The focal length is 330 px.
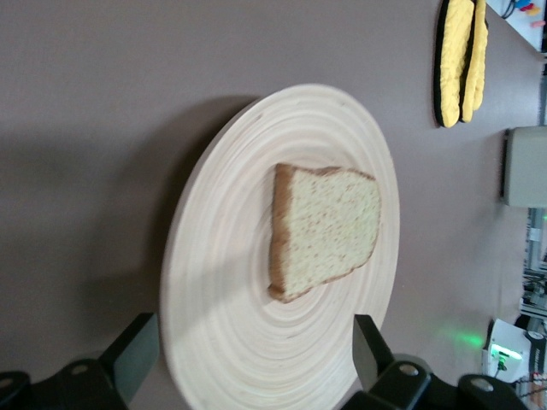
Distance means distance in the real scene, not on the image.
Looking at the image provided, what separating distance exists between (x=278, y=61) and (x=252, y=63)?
31 millimetres

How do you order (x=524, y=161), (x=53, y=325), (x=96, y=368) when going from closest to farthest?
(x=96, y=368) < (x=53, y=325) < (x=524, y=161)

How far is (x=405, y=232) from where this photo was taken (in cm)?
52.4

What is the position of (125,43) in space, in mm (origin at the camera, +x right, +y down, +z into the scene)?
(-91, -99, 197)

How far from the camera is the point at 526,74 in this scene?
1.223 meters

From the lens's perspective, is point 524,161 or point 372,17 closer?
point 372,17

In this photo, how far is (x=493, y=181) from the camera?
3.173 feet

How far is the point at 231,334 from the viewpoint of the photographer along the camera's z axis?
0.250m

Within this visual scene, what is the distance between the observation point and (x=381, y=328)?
1.606 ft

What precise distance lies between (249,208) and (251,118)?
71 millimetres

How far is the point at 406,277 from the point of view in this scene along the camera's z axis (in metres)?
0.541

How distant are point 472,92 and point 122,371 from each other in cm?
72.3

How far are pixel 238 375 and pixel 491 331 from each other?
1195 millimetres

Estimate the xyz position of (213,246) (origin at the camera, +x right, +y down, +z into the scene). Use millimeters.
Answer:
(-43, 26, 225)

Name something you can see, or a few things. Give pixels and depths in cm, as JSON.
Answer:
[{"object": "toast", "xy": [329, 226], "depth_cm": 30.9}]

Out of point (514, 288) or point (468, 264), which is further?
point (514, 288)

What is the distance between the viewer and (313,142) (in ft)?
0.961

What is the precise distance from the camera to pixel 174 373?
19.7 centimetres
